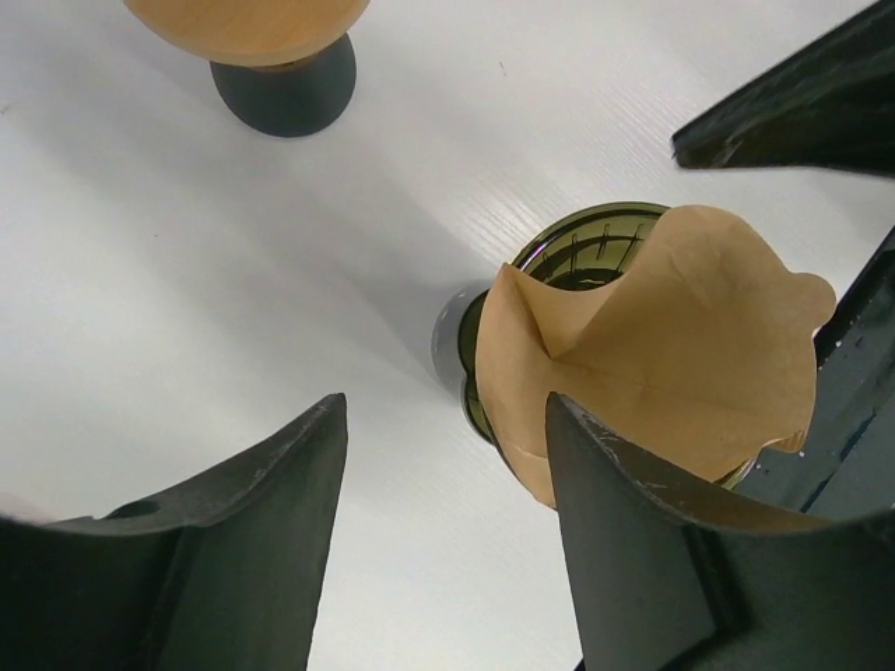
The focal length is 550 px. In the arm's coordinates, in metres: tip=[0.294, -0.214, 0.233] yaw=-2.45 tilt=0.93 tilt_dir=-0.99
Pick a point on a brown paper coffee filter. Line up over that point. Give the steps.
Brown paper coffee filter: pixel (688, 352)
Spot straight below the gripper: (402, 375)
Gap right in the picture: about 0.081 m
Gap up in the picture: about 0.013 m
Picture right, in the arm's axes = (cos(yaw), sin(yaw)) = (cos(-2.45), sin(-2.45)) = (-0.770, -0.638)
Picture up, in the arm's axes = (-sin(yaw), cos(yaw)) = (0.638, -0.770)
Move = gap right * picture right + gap up * picture up = 0.081 * (-0.770, -0.638) + 0.013 * (0.638, -0.770) = (-0.054, -0.062) m
Goal = tip + move = (0.294, -0.214) + (-0.054, -0.062) = (0.240, -0.276) m
Distance to move = sqrt((-0.054)^2 + (-0.062)^2) = 0.082 m
Lined up already (within 0.02 m)? 0.082 >= 0.02, so no
